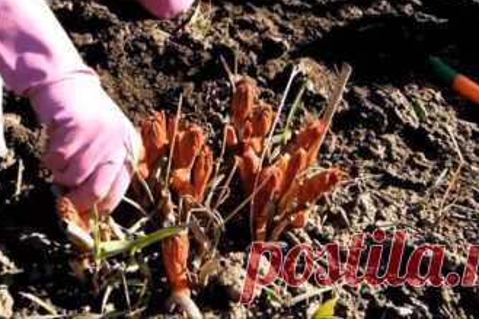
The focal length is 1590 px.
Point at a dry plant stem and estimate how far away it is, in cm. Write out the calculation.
Location: (270, 142)
Edges: (251, 233), (294, 66)
Span in pixels = √((294 - 251)² + (233 - 66)²) = 172 px
True span ≈ 16.6 cm
Distance from the camera = focal length · true span / span in pixels = 1590 · 16.6 / 172 = 153.5 cm
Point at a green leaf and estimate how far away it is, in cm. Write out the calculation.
Location: (137, 242)
Edges: (101, 252), (184, 229)
Span in pixels = √((184 - 101)² + (252 - 229)²) = 86 px
True span ≈ 7.8 cm
Distance from the camera = focal length · true span / span in pixels = 1590 · 7.8 / 86 = 144.2 cm
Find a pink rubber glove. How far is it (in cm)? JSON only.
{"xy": [48, 82], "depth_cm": 141.8}
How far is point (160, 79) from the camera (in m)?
1.682
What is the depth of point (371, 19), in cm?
181.3
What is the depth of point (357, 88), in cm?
170.8
